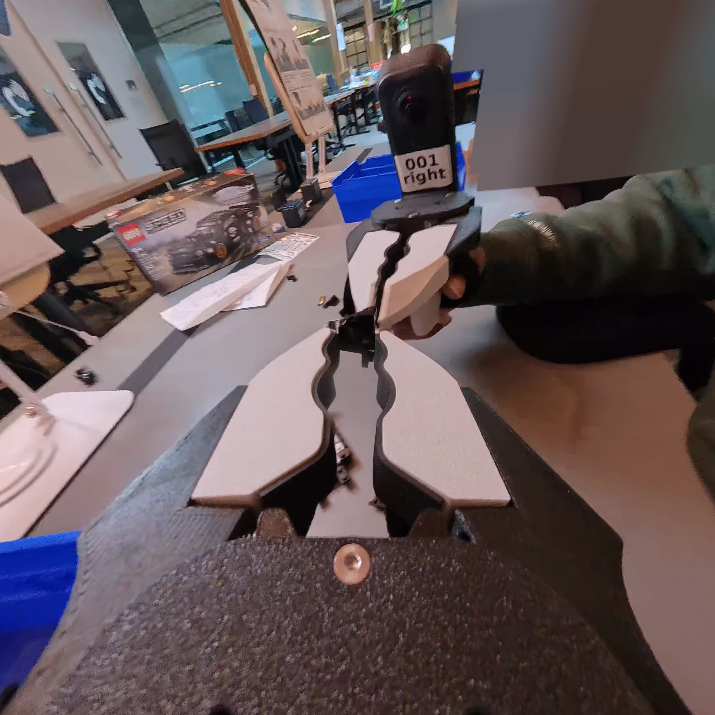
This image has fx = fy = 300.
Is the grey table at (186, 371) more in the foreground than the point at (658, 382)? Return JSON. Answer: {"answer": false}
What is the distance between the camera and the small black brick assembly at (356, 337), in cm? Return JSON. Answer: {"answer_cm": 13.4}
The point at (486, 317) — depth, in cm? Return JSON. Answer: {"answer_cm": 35.1}
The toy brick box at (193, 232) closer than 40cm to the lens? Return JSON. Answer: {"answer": false}
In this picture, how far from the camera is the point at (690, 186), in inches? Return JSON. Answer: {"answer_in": 9.4}
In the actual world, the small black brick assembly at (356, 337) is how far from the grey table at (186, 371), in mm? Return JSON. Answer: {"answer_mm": 347}
